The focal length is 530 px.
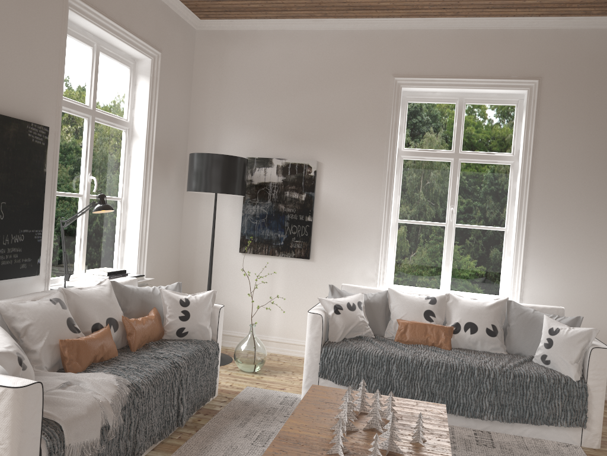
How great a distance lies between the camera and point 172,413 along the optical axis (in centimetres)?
291

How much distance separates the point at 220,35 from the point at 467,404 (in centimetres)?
389

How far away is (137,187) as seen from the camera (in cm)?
446

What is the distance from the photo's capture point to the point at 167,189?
4806mm

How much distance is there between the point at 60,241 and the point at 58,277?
0.25 meters

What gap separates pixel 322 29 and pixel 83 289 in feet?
10.3

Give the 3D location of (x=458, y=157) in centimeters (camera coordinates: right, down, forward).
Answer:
(139, -64, 473)

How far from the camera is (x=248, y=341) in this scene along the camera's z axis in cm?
428

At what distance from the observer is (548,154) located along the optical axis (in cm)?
440

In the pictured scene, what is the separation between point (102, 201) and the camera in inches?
138

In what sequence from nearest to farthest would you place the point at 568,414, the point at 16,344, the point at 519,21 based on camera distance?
the point at 16,344 < the point at 568,414 < the point at 519,21

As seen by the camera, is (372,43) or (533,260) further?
(372,43)

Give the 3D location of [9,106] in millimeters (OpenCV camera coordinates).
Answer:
(-1645, -679, 2945)

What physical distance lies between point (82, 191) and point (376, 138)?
2.49 metres

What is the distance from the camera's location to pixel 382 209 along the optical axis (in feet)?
15.4

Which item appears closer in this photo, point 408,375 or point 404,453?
point 404,453

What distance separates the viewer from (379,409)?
2.57 meters

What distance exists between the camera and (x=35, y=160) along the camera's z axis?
10.2 ft

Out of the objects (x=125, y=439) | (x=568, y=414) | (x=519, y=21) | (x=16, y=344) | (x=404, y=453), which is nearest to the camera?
(x=16, y=344)

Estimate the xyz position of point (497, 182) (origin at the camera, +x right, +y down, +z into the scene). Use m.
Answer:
(1.73, -0.40, 4.69)

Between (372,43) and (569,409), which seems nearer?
(569,409)

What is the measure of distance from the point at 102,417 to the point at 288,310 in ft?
9.00

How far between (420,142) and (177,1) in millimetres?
2492
